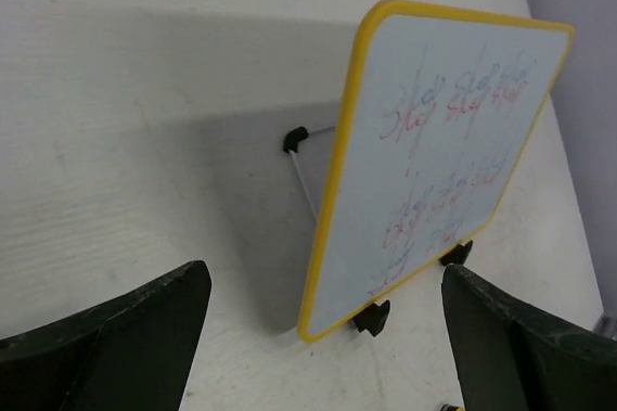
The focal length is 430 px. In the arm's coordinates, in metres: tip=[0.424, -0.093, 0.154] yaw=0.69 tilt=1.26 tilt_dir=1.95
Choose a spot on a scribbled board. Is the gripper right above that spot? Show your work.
Scribbled board: at (447, 88)
Spot straight below the gripper: (162, 297)
Error right in the picture ≈ 0.105 m
Error up in the picture ≈ 0.122 m
Picture right, in the arm's axes = (cos(yaw), sin(yaw)) = (cos(0.69), sin(0.69)) = (0.771, 0.637)
Picture up, in the arm's axes = (-sin(yaw), cos(yaw)) = (-0.637, 0.771)
Move = error right * picture right + error up * picture up = 0.105 * (0.771, 0.637) + 0.122 * (-0.637, 0.771) = (0.003, 0.161) m
Target = tip + move = (0.424, -0.093) + (0.003, 0.161) = (0.427, 0.068) m
Distance to move = sqrt(0.003^2 + 0.161^2) = 0.161 m
Lined up (within 0.02 m)? 0.161 >= 0.02, so no
